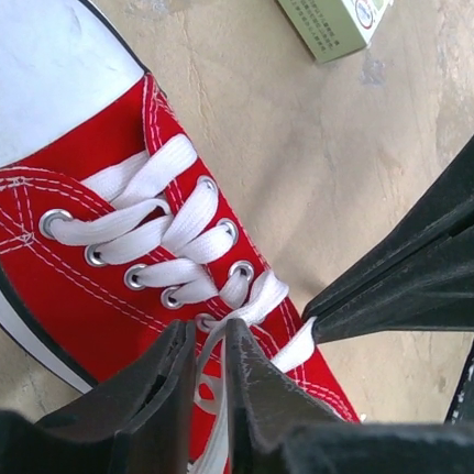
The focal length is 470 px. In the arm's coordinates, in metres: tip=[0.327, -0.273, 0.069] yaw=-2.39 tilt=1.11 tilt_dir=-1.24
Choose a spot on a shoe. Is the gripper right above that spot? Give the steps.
Shoe: pixel (89, 235)
Spot straight below the gripper: (126, 325)
Error right in the image ≈ -0.035 m
Error up in the image ≈ 0.027 m
Image right, in the arm's axes = (cos(yaw), sin(yaw)) = (cos(-2.39), sin(-2.39)) = (-0.731, -0.683)
Image up, in the arm's axes = (-sin(yaw), cos(yaw)) = (0.683, -0.731)
Move = error right · image right + error up · image up = -0.035 · (-0.731, -0.683) + 0.027 · (0.683, -0.731) = (0.044, 0.004) m
Goal = tip + move = (0.327, -0.273) + (0.044, 0.004) = (0.371, -0.269) m
Length of the move = √(0.044² + 0.004²) = 0.044 m
Lined up (within 0.02 m)? 0.044 ≥ 0.02, so no
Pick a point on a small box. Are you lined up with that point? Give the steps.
Small box: pixel (335, 10)
Spot straight below the gripper: (126, 325)
Error right in the image ≈ 0.094 m
Error up in the image ≈ 0.161 m
Image right, in the arm's axes = (cos(yaw), sin(yaw)) = (cos(-2.39), sin(-2.39)) = (-0.731, -0.683)
Image up, in the arm's axes = (-sin(yaw), cos(yaw)) = (0.683, -0.731)
Move = error right · image right + error up · image up = 0.094 · (-0.731, -0.683) + 0.161 · (0.683, -0.731) = (0.041, -0.182) m
Goal = tip + move = (0.327, -0.273) + (0.041, -0.182) = (0.368, -0.455) m
Length of the move = √(0.041² + (-0.182)²) = 0.187 m
Lined up (within 0.02 m)? 0.187 ≥ 0.02, so no
